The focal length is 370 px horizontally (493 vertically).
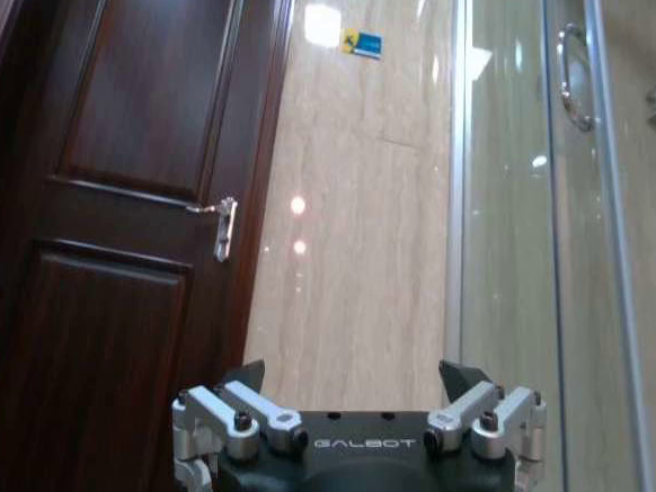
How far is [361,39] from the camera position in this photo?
1.16 m

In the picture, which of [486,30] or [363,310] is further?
[486,30]

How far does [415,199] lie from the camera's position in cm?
104.6

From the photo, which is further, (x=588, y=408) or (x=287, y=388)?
(x=287, y=388)

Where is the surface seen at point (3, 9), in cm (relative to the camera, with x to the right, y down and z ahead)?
(-91.4, -50.1, 105.2)

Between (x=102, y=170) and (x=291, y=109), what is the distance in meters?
0.58

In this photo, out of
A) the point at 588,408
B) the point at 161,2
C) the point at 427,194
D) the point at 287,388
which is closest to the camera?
the point at 588,408

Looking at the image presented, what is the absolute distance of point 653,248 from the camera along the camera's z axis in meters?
1.07

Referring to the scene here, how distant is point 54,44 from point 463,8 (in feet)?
4.33

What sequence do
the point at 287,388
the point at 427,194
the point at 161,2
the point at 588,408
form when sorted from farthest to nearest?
the point at 161,2 → the point at 427,194 → the point at 287,388 → the point at 588,408

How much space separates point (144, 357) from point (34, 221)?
1.465 ft

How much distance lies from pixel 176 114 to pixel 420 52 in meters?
0.79

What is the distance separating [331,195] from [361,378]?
15.09 inches

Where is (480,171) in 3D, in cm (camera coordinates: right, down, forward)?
(43.1, -15.6, 101.7)

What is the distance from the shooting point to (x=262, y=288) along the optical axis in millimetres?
954

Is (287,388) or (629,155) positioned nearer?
(287,388)

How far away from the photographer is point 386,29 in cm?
117.9

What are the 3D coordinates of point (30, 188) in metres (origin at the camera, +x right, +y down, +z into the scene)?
(-0.861, -0.125, 1.068)

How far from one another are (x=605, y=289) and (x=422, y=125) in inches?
26.57

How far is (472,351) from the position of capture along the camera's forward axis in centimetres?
86.3

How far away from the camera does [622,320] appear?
49.7cm

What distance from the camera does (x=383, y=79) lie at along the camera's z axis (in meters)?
1.13

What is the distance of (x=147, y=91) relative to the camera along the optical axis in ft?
3.85
